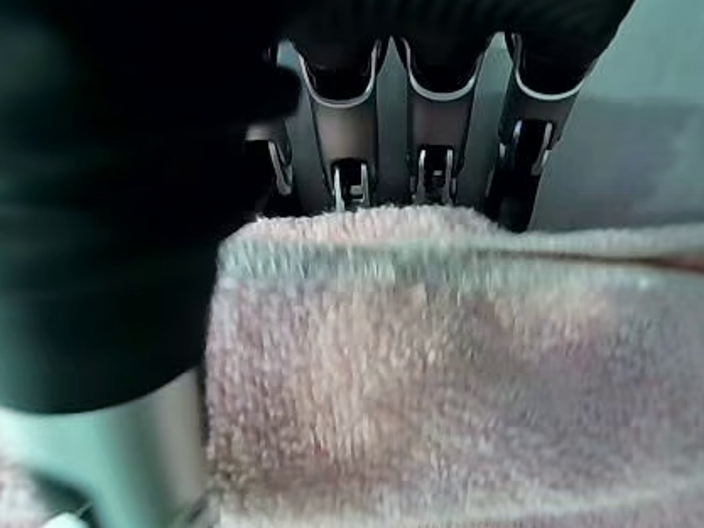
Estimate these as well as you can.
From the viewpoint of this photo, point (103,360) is 7 cm away.
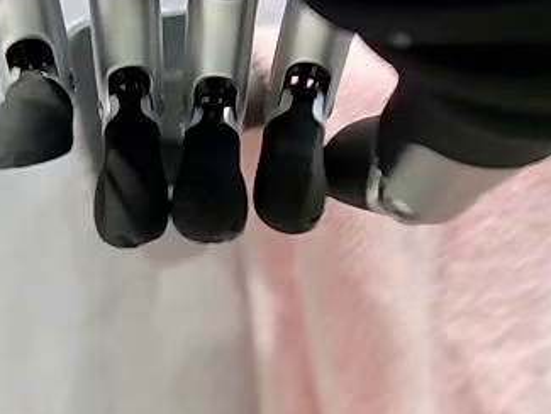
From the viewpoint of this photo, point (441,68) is 7 cm away.
